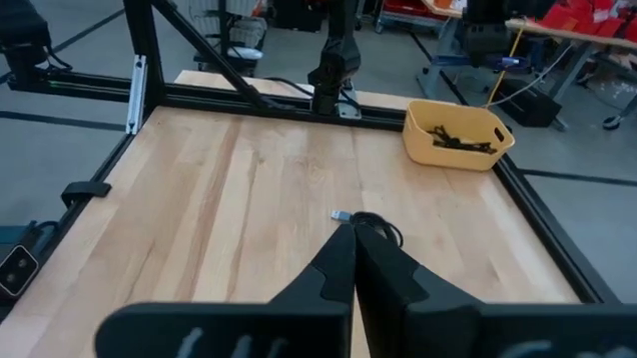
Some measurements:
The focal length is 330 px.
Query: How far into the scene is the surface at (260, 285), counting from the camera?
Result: Approximately 0.41 metres.
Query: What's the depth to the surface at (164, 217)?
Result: Approximately 0.46 metres.
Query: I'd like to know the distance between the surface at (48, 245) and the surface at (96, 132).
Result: Approximately 1.85 metres.
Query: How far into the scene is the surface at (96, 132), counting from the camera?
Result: Approximately 1.93 metres.
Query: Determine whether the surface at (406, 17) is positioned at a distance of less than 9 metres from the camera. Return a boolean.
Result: True
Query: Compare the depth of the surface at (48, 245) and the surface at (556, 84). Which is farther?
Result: The surface at (556, 84).
